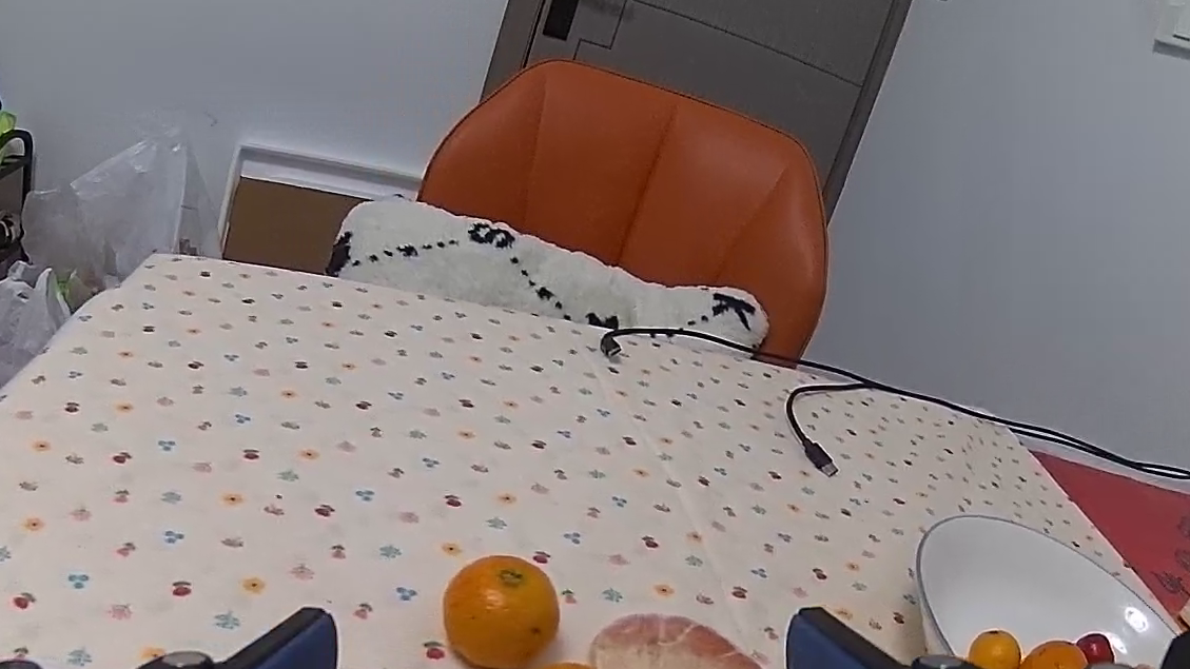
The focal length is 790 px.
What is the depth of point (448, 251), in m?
0.80
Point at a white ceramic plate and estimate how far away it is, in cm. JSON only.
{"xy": [986, 572], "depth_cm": 36.5}
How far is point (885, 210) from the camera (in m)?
1.60
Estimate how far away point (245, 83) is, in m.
1.46
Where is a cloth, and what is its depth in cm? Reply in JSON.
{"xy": [401, 243], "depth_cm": 80.0}
